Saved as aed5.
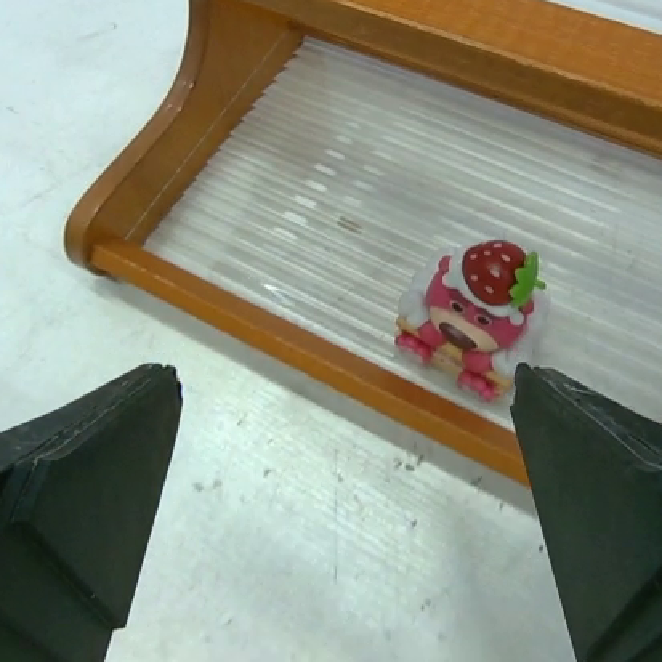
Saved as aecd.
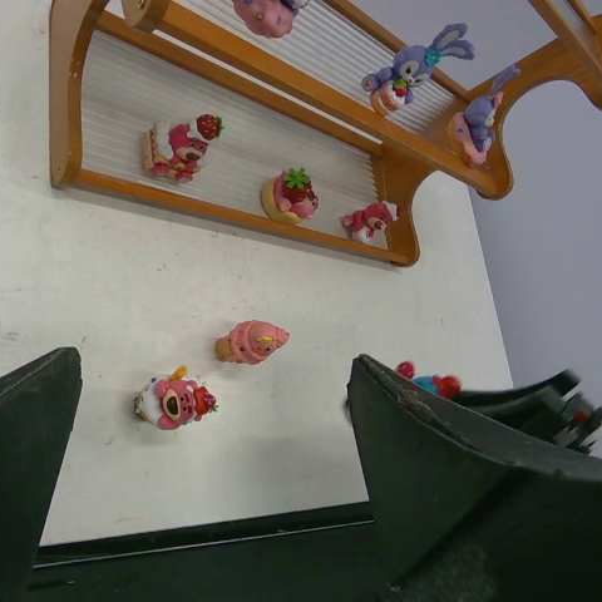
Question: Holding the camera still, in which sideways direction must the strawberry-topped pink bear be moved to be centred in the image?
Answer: right

